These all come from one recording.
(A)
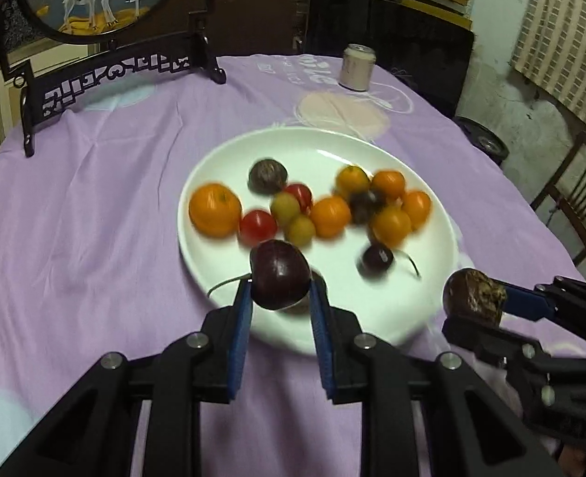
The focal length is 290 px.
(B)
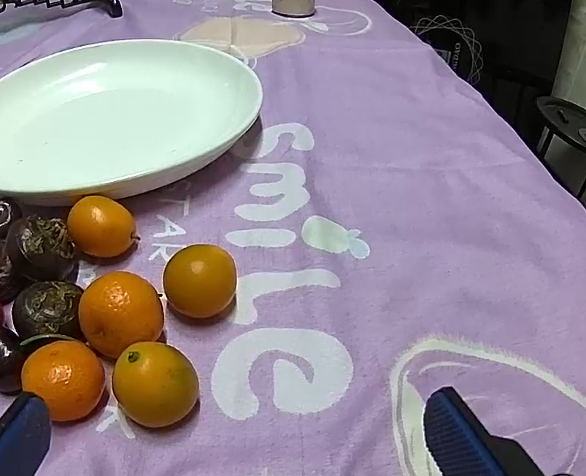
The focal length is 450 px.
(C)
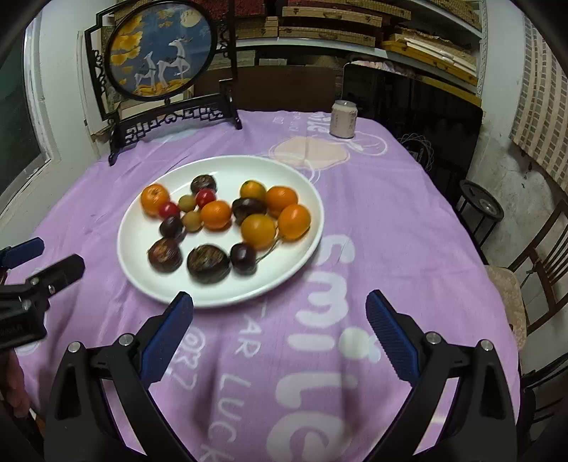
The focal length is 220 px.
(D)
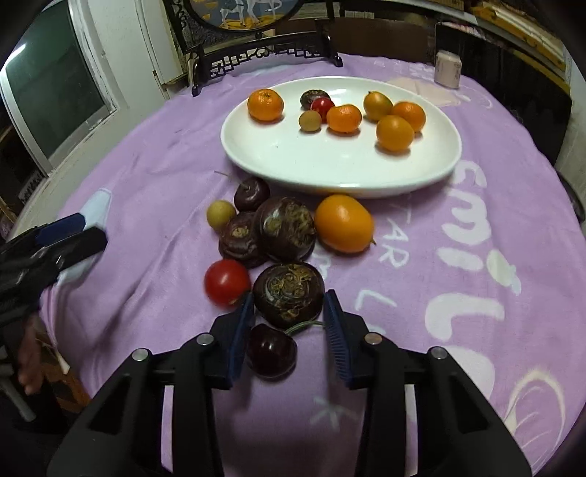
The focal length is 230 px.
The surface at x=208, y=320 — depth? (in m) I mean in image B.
0.220
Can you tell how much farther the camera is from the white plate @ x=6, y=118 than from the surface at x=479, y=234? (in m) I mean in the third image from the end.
0.048
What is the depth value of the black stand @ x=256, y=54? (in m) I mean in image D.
0.445
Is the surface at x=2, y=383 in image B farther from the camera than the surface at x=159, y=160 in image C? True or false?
False
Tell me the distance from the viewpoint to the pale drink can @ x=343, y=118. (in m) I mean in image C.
0.455
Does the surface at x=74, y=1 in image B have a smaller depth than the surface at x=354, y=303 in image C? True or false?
False
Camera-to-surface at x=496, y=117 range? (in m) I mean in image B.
0.409
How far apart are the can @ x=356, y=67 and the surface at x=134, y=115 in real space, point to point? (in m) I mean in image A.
0.414
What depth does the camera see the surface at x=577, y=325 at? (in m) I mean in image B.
0.227
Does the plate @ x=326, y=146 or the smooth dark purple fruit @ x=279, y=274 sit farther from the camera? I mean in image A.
plate
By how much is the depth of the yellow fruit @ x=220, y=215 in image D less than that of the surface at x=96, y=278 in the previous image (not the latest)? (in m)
0.040
